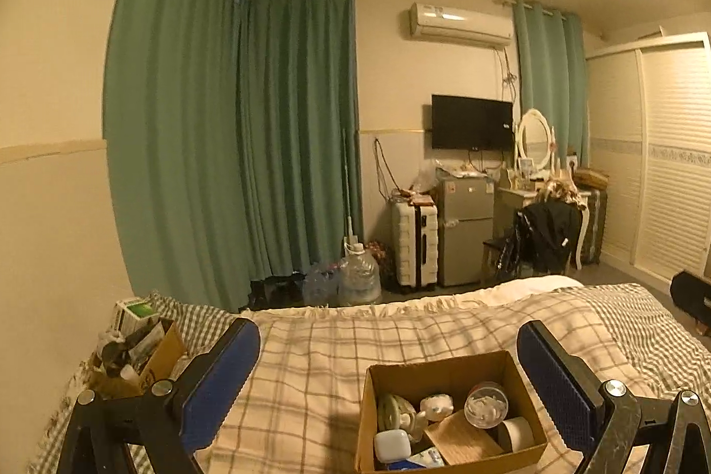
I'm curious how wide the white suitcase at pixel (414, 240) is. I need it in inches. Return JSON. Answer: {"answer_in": 12.3}
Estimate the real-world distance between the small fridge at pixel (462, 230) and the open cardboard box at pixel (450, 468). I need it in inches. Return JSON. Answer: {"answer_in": 79.8}
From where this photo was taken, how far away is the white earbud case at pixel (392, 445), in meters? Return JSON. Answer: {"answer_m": 0.354}
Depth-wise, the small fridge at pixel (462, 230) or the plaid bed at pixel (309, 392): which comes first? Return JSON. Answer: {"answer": "plaid bed"}
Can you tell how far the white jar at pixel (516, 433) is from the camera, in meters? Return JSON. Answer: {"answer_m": 0.307}
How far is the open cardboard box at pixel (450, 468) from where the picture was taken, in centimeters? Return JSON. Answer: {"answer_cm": 25.7}
